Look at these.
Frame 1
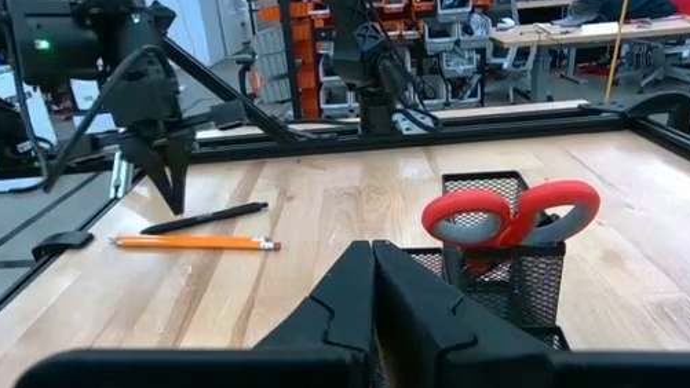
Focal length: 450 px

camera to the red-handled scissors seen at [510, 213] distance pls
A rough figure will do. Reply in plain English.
Somewhere near 0.20 m.
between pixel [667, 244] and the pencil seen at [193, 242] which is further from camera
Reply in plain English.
The pencil seen at [193, 242] sits farther back.
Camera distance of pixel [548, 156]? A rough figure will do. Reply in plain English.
0.60 m from the camera.
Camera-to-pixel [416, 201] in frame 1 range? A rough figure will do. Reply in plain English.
It's 0.51 m away.
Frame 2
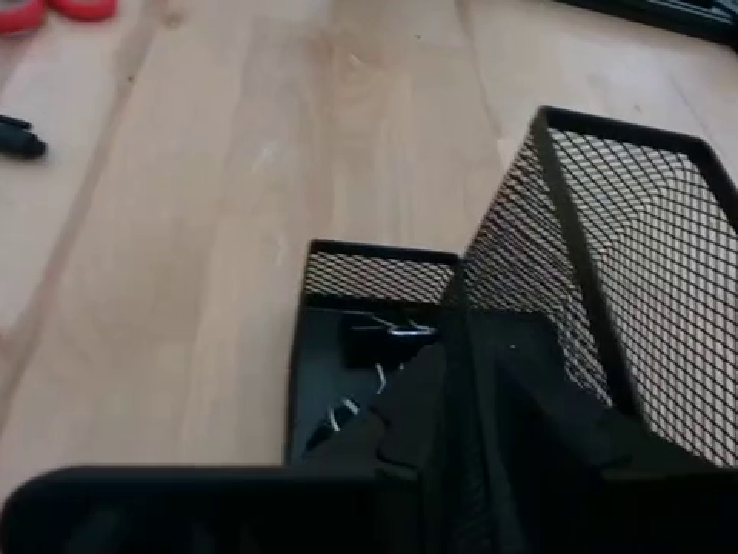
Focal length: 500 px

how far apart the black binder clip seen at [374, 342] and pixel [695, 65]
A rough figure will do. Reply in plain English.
Roughly 0.42 m in a straight line.
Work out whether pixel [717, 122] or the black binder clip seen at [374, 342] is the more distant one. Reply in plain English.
I'd go with pixel [717, 122].
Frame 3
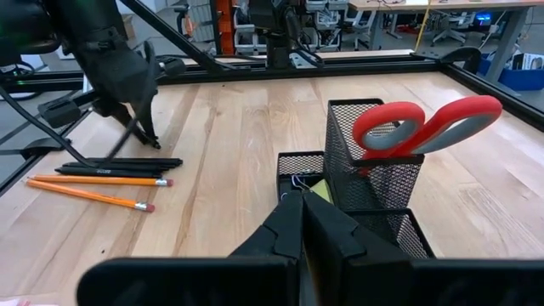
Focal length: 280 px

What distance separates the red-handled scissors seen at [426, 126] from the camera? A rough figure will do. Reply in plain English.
It's about 0.16 m away.
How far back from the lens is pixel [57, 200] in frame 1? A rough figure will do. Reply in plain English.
Pixel [57, 200] in frame 1 sits about 2.76 m away.
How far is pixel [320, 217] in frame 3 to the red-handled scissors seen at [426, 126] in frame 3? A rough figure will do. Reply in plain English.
Best guess: 0.11 m.
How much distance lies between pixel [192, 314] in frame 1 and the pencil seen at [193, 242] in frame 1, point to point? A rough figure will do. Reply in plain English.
Roughly 0.12 m in a straight line.
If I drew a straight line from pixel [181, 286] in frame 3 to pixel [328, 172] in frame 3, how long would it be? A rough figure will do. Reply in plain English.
That's roughly 0.26 m.
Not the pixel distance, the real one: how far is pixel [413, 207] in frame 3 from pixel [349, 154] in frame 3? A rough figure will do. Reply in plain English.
Around 0.14 m, point to point.
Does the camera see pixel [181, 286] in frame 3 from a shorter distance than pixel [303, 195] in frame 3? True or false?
True
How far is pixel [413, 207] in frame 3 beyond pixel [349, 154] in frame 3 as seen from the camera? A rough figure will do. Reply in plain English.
Around 0.09 m, I think.
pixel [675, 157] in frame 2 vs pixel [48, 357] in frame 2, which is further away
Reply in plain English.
Pixel [48, 357] in frame 2 is farther.
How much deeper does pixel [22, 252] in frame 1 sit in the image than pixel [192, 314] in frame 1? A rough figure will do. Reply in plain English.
Pixel [22, 252] in frame 1 is 1.81 m farther back.
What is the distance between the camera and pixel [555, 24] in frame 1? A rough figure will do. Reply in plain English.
Approximately 2.43 m.
